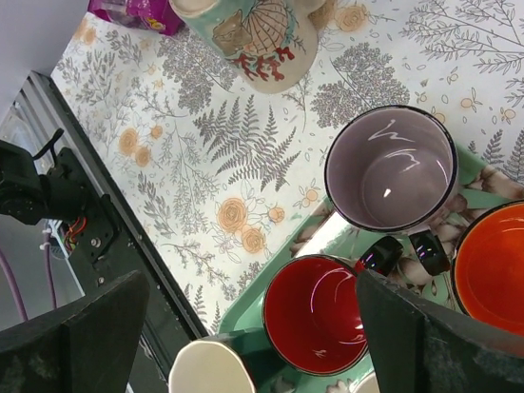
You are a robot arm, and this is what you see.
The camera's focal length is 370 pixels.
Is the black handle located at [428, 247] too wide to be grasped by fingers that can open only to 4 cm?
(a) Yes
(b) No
b
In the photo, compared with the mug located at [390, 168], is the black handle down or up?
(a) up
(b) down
b
